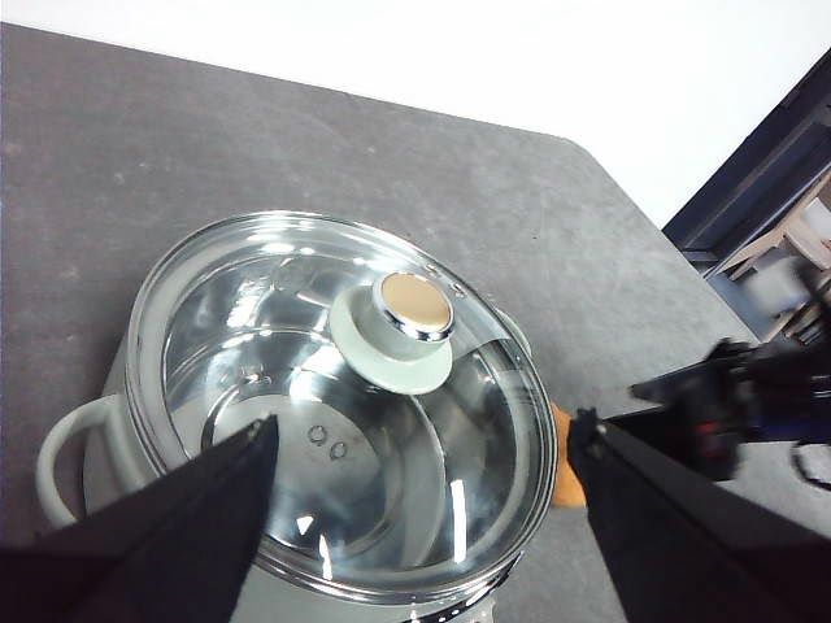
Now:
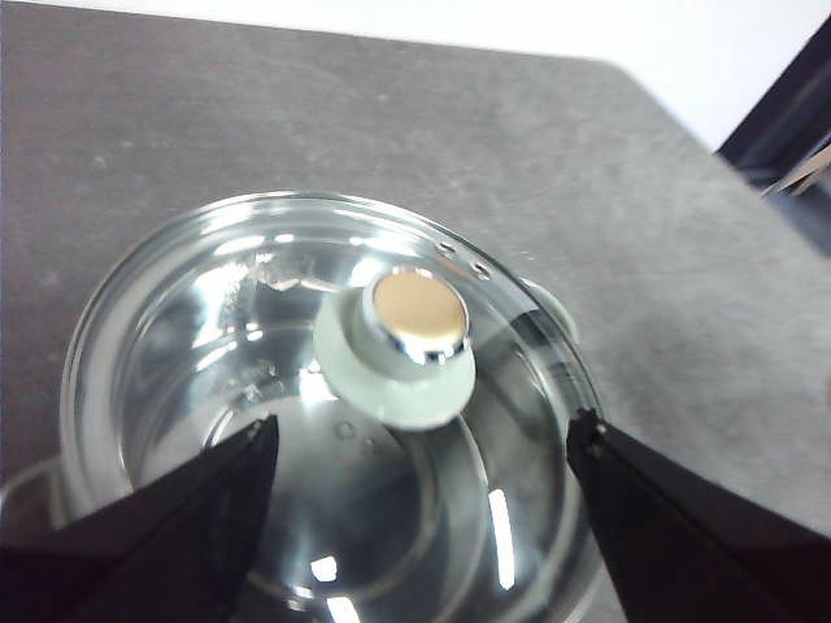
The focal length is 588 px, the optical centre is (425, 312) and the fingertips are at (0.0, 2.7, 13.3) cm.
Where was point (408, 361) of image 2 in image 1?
[404, 338]
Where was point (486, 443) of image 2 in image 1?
[444, 439]
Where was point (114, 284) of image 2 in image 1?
[168, 264]
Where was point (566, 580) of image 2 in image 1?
[505, 543]
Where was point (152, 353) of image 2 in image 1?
[192, 326]
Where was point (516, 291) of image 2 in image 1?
[483, 313]
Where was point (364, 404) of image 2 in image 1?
[366, 370]
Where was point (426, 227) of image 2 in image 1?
[414, 255]
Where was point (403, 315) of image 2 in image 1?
[403, 305]
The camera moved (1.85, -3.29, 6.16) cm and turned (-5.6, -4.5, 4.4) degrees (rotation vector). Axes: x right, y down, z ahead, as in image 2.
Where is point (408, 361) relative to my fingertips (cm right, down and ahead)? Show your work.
Same point in image 1: (404, 338)
Lens distortion: small
Corrected for the turn = (404, 338) rotated by (5.6, 4.5, -4.4) degrees = (450, 280)
Disparity in y = 280 − 361 = -81 px
Pixels from centre = 280 − 312 = -32 px
Depth = (focal length × move down − pixels from centre × move ahead) ÷ disparity = (588 × (-3.29) − (-32) × 6.16) ÷ (-81) = (-1934.52 − (-197.12)) ÷ (-81) = -1737.4 ÷ (-81) = 21.4 cm
Right of the camera = (x − centre x) × depth ÷ focal length = (408 − 425) × 21.4 ÷ 588 = -0.6 cm
Down from the camera = (y − centre y) × depth ÷ focal length = (361 − 312) × 21.4 ÷ 588 = 1.8 cm
Offset = (right, down, depth) − fingertips = (-0.6, 1.8, 21.4) − (0.0, 2.7, 13.3) = (-0.6, -0.9, 8.1) cm
Would the fingertips close on that exact spot? no
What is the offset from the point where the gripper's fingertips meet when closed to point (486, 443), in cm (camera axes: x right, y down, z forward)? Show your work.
Same point in image 1: (444, 439)
Lens distortion: small
Corrected for the turn = (444, 439) rotated by (5.6, 4.5, -4.4) degrees = (497, 377)
Disparity in y = 377 − 443 = -66 px
Pixels from centre = 377 − 312 = 65 px
Depth = (focal length × move down − pixels from centre × move ahead) ÷ disparity = (588 × (-3.29) − 65 × 6.16) ÷ (-66) = (-1934.52 − 400.4) ÷ (-66) = -2334.92 ÷ (-66) = 35.4 cm
Right of the camera = (x − centre x) × depth ÷ focal length = (486 − 425) × 35.4 ÷ 588 = 3.7 cm
Down from the camera = (y − centre y) × depth ÷ focal length = (443 − 312) × 35.4 ÷ 588 = 7.9 cm
Offset = (right, down, depth) − fingertips = (3.7, 7.9, 35.4) − (0.0, 2.7, 13.3) = (3.7, 5.2, 22.1) cm
Would the fingertips close on that exact spot? no
